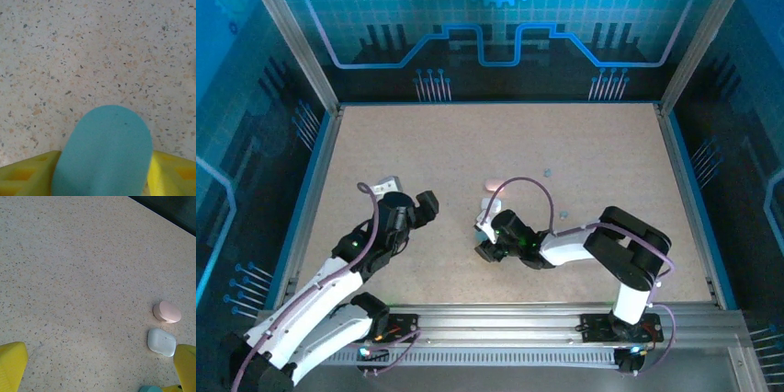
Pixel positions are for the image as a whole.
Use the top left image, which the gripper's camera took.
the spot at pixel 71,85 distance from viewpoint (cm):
11.3
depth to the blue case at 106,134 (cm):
7.7
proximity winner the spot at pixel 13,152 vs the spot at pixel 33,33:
spot at pixel 13,152
